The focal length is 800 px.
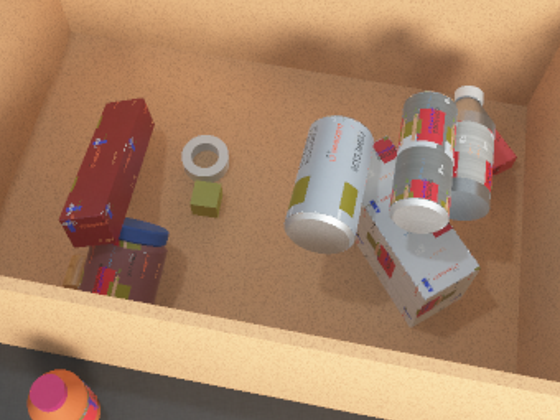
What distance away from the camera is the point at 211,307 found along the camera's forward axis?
2.857 ft

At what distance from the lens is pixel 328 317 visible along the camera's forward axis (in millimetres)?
867

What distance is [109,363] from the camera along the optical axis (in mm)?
844

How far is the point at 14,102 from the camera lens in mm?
885

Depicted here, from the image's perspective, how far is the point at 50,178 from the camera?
0.93m

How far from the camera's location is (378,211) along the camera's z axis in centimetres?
80.6

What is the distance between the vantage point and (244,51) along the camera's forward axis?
0.98 m

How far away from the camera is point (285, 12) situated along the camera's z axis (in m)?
0.89

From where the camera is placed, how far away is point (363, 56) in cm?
93.7
